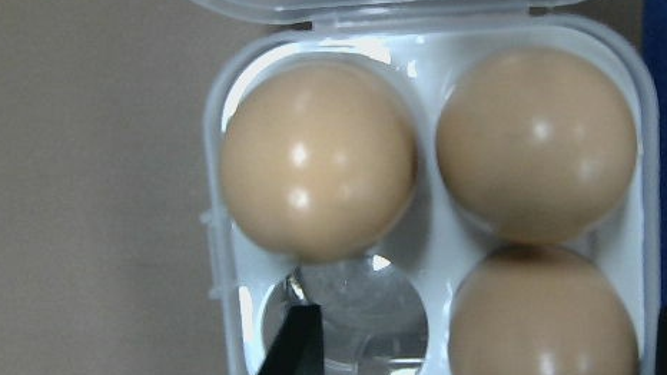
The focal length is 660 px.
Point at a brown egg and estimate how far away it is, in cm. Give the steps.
Position in the image: (543, 342)
Opposite edges: (448, 353), (637, 353)
Size in pixels = 637 − 448 = 189 px
Real size ≈ 4.0 cm
Depth = focal length × real size ÷ size in pixels = 660 × 4.0 ÷ 189 = 14.0 cm
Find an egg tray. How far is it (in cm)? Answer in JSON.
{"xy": [435, 245], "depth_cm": 16.0}
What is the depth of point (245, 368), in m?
0.185
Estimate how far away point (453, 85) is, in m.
0.148
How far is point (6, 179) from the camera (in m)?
0.189
